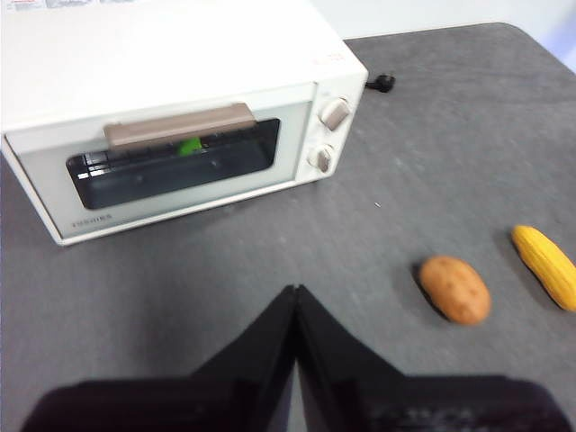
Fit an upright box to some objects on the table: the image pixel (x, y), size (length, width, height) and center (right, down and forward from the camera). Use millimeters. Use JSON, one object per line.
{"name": "brown potato", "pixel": [459, 292], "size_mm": [88, 50, 56], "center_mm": [200, 96, 502]}

